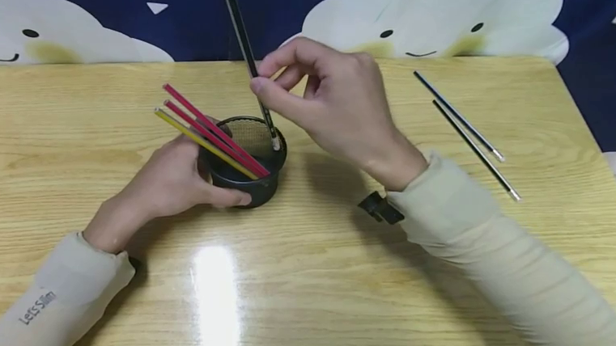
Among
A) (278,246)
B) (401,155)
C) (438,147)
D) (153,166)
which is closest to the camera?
(401,155)

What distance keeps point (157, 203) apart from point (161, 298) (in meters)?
0.131

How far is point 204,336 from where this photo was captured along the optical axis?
1.323 feet

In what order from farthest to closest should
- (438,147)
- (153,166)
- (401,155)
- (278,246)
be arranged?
(438,147), (278,246), (153,166), (401,155)

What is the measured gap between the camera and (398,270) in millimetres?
464

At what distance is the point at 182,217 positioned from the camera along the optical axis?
0.456m

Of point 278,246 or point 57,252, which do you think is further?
point 278,246

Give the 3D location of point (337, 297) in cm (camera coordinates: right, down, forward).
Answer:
(3.1, 15.3, 44.1)

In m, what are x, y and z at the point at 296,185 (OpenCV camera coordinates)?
(-0.016, 0.018, 0.495)

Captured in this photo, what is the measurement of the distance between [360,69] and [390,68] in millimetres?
339

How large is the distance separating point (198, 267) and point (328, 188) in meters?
0.191

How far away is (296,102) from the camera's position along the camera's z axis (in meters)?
0.293

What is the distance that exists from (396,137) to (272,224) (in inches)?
8.57

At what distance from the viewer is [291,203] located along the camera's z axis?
0.486 m

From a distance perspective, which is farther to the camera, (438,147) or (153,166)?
(438,147)

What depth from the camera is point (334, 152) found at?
0.988 feet

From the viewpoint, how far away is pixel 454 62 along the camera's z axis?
0.620m

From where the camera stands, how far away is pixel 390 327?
43.5cm

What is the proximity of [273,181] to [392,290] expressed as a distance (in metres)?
0.191

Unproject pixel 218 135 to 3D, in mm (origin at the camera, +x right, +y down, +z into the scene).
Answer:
(-95, -45, 404)

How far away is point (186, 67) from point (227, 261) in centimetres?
32.5

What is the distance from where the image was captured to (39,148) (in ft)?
1.530
